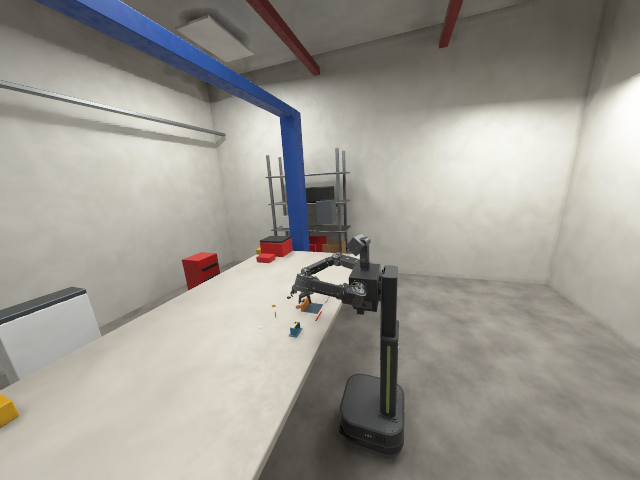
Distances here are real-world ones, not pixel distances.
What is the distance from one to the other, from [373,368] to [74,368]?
7.430 feet

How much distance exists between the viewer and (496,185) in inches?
144.66

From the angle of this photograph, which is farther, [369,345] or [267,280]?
[369,345]

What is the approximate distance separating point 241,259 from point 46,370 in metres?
4.45

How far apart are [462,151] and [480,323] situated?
2618 mm

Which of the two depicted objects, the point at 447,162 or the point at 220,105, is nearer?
the point at 447,162

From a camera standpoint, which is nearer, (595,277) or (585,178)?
(595,277)

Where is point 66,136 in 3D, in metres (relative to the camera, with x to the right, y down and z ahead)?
(-3.188, -1.301, 2.899)

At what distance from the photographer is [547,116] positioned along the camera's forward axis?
327.6 cm

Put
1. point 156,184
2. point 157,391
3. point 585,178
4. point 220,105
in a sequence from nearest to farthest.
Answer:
point 157,391, point 585,178, point 156,184, point 220,105

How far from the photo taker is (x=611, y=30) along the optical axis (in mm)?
2764

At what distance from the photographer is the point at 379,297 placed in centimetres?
143.3

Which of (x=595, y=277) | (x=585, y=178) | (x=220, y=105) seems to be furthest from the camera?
(x=220, y=105)

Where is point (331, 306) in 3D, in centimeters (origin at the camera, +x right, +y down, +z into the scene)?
(9.4, 54.3, 188.2)

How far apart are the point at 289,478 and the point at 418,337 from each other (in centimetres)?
187.1

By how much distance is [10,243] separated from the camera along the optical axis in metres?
2.51

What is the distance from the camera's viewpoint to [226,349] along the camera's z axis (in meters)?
1.45

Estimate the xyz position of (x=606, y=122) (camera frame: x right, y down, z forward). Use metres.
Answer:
(3.466, -1.421, 2.789)

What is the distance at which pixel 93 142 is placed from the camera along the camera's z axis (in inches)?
124.11

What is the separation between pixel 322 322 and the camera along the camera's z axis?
5.499ft

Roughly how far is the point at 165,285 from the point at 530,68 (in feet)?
21.81

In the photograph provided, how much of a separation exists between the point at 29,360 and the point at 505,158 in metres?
6.09

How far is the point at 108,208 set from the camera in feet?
10.95
